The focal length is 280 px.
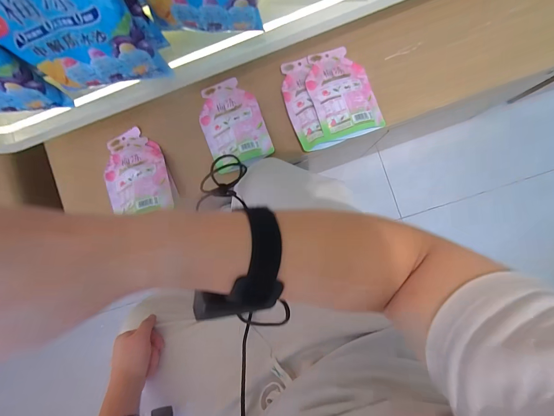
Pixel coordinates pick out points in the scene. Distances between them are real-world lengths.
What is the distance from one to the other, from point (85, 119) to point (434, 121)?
100.8 cm

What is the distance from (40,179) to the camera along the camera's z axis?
29.26 inches

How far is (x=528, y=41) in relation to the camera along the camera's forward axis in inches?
23.16

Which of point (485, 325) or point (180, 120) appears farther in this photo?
point (180, 120)

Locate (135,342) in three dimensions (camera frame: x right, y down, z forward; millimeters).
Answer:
(-230, 219, 450)

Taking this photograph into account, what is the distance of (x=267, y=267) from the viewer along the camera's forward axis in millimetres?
189

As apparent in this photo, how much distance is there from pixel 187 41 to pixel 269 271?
528mm

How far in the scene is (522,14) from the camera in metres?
0.577

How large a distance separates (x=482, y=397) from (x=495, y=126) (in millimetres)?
1105

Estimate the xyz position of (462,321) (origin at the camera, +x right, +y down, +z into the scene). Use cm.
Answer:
(10.7, 6.5, 16.0)

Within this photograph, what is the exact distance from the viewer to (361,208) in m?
0.950

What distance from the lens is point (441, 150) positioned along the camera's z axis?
965 mm

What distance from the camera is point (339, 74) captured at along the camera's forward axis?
1.868 feet

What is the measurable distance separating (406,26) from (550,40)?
0.286 meters

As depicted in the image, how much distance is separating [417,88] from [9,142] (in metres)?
0.913

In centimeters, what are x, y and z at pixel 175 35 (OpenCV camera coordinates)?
(-19.0, -32.5, 52.1)

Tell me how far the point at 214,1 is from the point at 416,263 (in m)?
0.393

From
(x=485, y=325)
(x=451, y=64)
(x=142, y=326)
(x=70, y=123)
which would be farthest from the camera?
(x=451, y=64)

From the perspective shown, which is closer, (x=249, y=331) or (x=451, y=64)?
(x=249, y=331)

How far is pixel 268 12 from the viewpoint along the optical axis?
0.520 m

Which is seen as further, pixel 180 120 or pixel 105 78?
pixel 180 120

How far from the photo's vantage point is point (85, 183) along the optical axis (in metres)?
0.645

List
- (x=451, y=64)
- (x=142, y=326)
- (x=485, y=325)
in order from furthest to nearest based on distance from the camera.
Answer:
(x=451, y=64) > (x=142, y=326) > (x=485, y=325)
